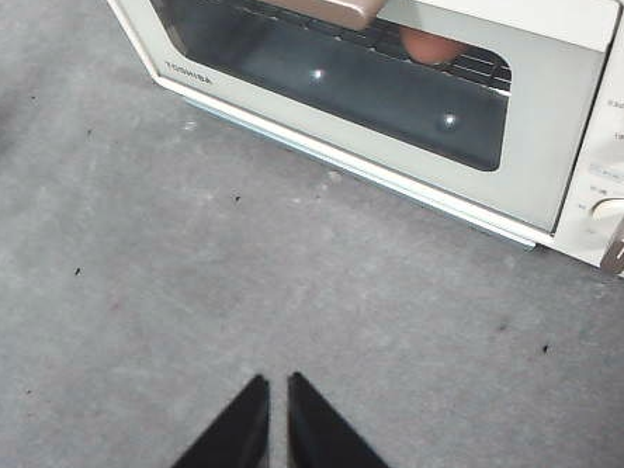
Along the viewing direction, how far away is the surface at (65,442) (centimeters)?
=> About 37.8 cm
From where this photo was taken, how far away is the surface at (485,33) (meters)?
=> About 0.253 m
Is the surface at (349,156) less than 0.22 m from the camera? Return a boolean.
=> False
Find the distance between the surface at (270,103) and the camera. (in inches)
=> About 16.5 in
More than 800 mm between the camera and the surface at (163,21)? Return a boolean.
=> False
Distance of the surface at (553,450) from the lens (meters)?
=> About 0.332 m
